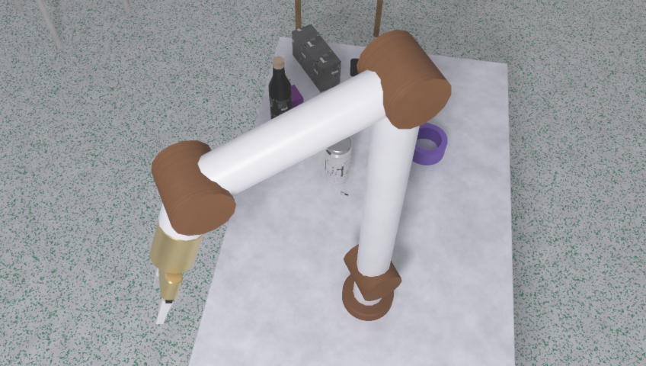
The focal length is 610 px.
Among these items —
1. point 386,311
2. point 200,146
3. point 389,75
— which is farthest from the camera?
point 386,311

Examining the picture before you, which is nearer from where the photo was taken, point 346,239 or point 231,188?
point 231,188

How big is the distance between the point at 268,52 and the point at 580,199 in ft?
5.032

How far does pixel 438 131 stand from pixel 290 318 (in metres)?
0.640

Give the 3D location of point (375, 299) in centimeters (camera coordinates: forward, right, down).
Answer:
(130.0, 11.3, 24.8)

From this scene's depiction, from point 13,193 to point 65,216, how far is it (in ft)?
0.837

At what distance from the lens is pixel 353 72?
180.5 cm

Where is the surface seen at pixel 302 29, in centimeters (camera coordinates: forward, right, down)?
(177.9, -5.9, -44.9)

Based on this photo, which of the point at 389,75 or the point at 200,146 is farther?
the point at 200,146

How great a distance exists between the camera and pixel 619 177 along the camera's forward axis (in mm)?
2525

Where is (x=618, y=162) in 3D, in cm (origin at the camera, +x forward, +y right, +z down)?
(256.7, 124.7, -8.5)

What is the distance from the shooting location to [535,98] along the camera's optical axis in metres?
2.763

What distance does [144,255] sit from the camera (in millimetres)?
2287

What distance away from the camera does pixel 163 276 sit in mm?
911

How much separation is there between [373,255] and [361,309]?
24.5 centimetres

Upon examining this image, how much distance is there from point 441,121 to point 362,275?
0.639 metres

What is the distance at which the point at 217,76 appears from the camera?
2.806 metres

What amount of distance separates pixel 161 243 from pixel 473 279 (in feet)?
2.737

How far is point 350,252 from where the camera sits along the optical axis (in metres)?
1.284

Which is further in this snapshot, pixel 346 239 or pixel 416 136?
pixel 346 239

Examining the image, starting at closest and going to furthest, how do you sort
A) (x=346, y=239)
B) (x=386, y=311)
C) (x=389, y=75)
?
1. (x=389, y=75)
2. (x=386, y=311)
3. (x=346, y=239)

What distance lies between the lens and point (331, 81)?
5.761 feet

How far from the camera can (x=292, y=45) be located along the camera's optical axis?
5.961 feet
